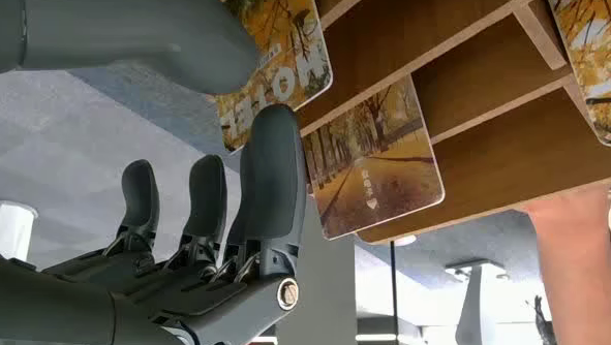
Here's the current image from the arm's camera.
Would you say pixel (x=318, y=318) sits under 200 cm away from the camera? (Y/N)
Y
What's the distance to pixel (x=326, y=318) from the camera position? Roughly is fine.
Approx. 85 cm
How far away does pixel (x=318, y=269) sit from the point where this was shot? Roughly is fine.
Approx. 89 cm
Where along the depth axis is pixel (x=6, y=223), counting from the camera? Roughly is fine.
Approx. 177 cm
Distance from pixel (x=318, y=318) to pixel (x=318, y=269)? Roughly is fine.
Approx. 10 cm
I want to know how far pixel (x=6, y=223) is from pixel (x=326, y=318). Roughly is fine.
Approx. 161 cm
